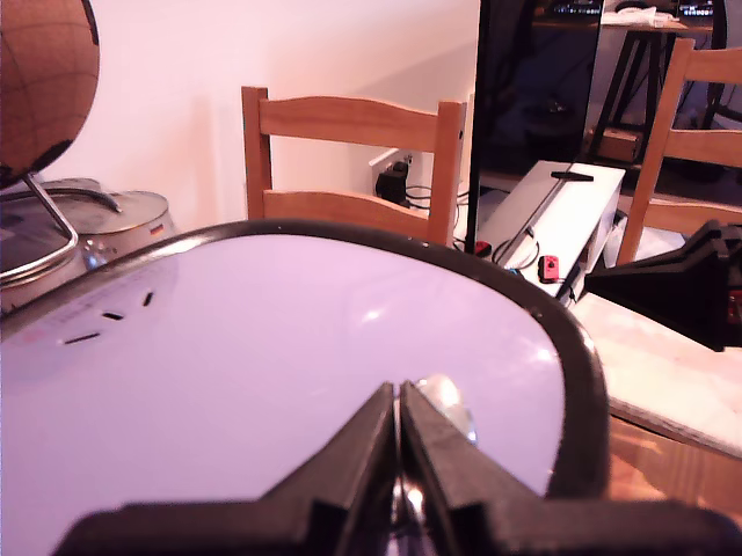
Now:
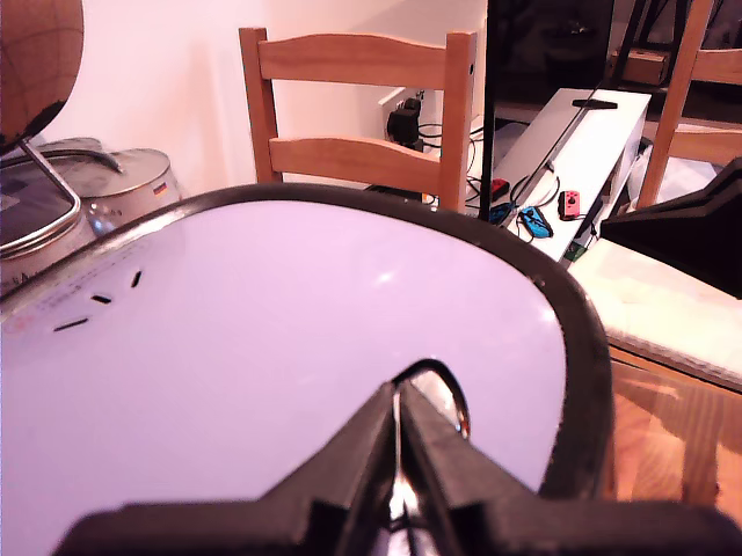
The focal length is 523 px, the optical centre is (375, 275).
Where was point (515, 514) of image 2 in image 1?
on the gripper
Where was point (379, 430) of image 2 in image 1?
on the gripper
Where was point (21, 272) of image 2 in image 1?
[10, 303]
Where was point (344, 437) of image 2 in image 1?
on the gripper
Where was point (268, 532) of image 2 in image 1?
on the gripper
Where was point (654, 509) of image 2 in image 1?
on the gripper
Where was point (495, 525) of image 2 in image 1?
on the gripper
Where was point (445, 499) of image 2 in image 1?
on the gripper
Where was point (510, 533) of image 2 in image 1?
on the gripper
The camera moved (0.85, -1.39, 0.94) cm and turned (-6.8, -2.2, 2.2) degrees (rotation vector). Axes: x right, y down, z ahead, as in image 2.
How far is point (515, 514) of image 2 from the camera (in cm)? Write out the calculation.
Same point in image 1: it moves with the camera, so can't triangulate
Depth by eye ≈ 5.5 cm
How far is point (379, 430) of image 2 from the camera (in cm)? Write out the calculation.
Same point in image 1: it moves with the camera, so can't triangulate
Depth by eye ≈ 10.3 cm
